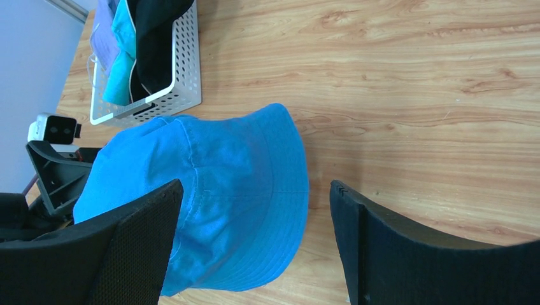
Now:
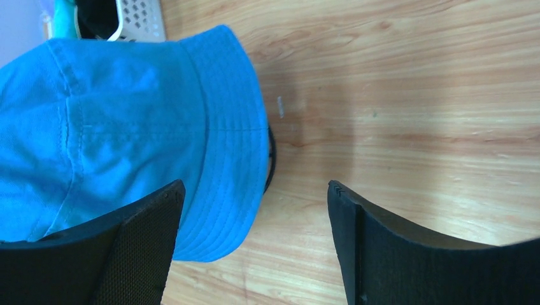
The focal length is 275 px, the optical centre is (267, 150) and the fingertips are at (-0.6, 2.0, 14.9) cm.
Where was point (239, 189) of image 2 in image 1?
[285, 237]
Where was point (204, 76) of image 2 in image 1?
[271, 148]
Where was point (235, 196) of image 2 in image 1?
[281, 242]
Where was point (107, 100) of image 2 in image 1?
[220, 172]
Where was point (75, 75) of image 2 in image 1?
[197, 149]
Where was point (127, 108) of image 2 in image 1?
[231, 178]
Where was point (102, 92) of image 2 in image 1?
[216, 165]
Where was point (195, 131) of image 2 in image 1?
[267, 193]
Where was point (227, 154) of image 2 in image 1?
[281, 211]
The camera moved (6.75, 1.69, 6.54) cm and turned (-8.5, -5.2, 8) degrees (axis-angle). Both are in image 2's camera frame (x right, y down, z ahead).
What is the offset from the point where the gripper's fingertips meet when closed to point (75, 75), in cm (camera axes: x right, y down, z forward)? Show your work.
Match in image 1: (197, 149)
Lens distortion: small
Without the rotation = (197, 149) rotated by (8.5, 5.2, -8) degrees = (220, 116)
Disparity in x = 220 - 75 = 145 px
Pixels from centre = 220 - 267 = -47 px
Depth = (focal length · move right - pixels from centre · move ahead) / disparity = (275 · 6.75 - (-47) · 6.54) / 145 = (1856.25 - (-307.38)) / 145 = 2163.63 / 145 = 14.9 cm
Right of the camera ≈ -10.5 cm
Down from the camera ≈ -4.2 cm
From the fingertips = (right, down, depth) - fingertips = (-10.5, -4.2, 14.9) - (-0.6, 2.0, 14.9) = (-9.9, -6.2, 0.0) cm
Between the fingers? no
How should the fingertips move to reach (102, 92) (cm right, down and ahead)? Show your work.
Match in image 1: (216, 165)
Lens distortion: small
Without the rotation = (216, 165) rotated by (8.5, 5.2, -8) degrees = (241, 129)
Disparity in x = 241 - 102 = 139 px
Pixels from centre = 241 - 267 = -26 px
Depth = (focal length · move right - pixels from centre · move ahead) / disparity = (275 · 6.75 - (-26) · 6.54) / 139 = (1856.25 - (-170.04)) / 139 = 2026.29 / 139 = 14.6 cm
Right of the camera = (x - centre x) · depth / focal length = (102 - 267) · 14.6 / 275 = -8.8 cm
Down from the camera = (y - centre y) · depth / focal length = (92 - 150) · 14.6 / 275 = -3.1 cm
From the fingertips = (right, down, depth) - fingertips = (-8.8, -3.1, 14.6) - (-0.6, 2.0, 14.9) = (-8.2, -5.1, -0.3) cm
Between the fingers? no
